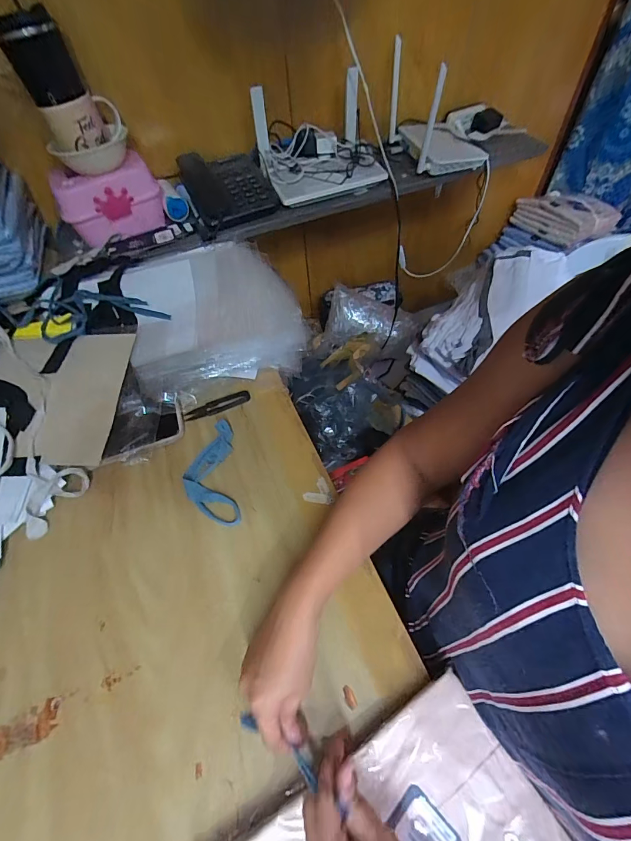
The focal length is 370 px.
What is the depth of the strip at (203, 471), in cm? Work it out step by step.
Endpoints: (220, 419), (231, 526)
True size ≈ 13.9 cm
Size in the image = √((231 - 220)² + (526 - 419)²) = 108 px
Depth = focal length · true size / size in the image = 370 · 13.9 / 108 = 47.6 cm
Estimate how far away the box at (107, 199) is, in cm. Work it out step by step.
Endpoints: (60, 215), (158, 182)
True size ≈ 18.8 cm
Size in the image = √((158 - 60)² + (215 - 182)²) = 103 px
Depth = focal length · true size / size in the image = 370 · 18.8 / 103 = 67.5 cm
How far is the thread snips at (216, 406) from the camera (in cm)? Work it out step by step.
Endpoints: (183, 418), (250, 395)
True size ≈ 10.7 cm
Size in the image = √((250 - 183)² + (418 - 395)²) = 71 px
Depth = focal length · true size / size in the image = 370 · 10.7 / 71 = 55.8 cm
